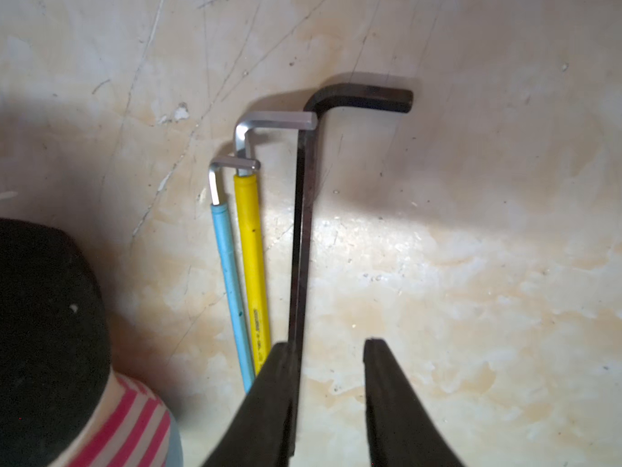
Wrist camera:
Teleop question: on the wrist feed, do I drive up or down to aim at the black hex key @ (299, 230)? Tell me briefly. -> The answer is up.
Do you know how far the fingertips are from the yellow hex key @ (253, 253)? Tell me briefly. -> 2.4 inches from the fingertips.
How far to the side of the end effector does the black hex key @ (299, 230) lie? Tell me briefly. -> From here, 0.5 inches to the left.
Tell me the distance from the camera to the black hex key @ (299, 230). Tell me briefly. -> Somewhere near 5.4 inches.
